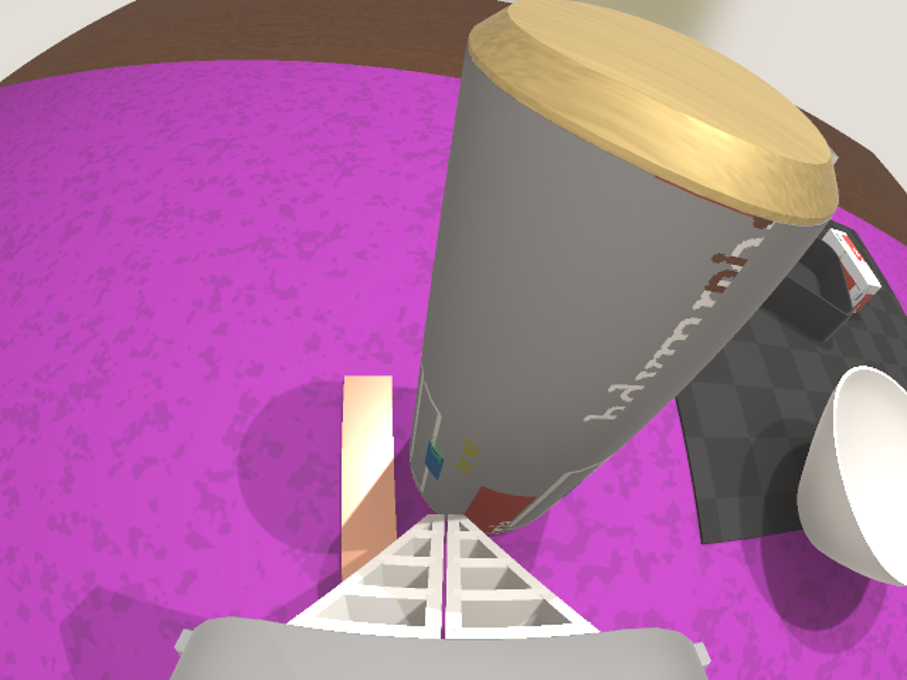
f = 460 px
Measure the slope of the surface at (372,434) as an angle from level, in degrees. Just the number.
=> 0
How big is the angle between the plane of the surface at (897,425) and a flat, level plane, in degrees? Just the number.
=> 64
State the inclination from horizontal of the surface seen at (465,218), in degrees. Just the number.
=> 90
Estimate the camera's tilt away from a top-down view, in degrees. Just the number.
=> 36
